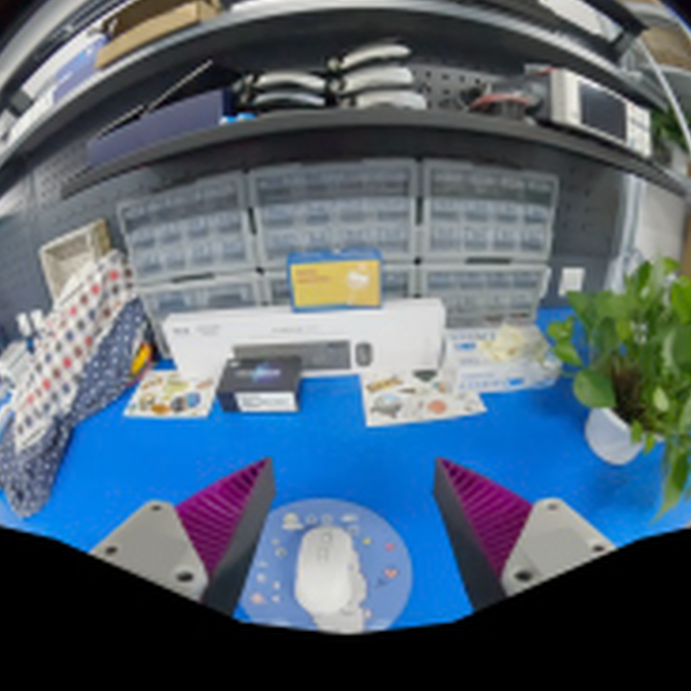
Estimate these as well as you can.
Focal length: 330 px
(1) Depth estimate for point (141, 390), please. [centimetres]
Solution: Estimated at 61.6 cm.
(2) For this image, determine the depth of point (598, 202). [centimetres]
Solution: Somewhere near 61.8 cm.
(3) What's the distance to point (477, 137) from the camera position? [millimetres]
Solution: It's roughly 566 mm from the lens.
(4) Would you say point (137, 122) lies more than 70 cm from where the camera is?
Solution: No
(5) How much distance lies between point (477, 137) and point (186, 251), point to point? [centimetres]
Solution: About 64.5 cm, straight-line.
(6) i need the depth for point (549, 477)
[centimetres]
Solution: Its depth is about 39.5 cm.
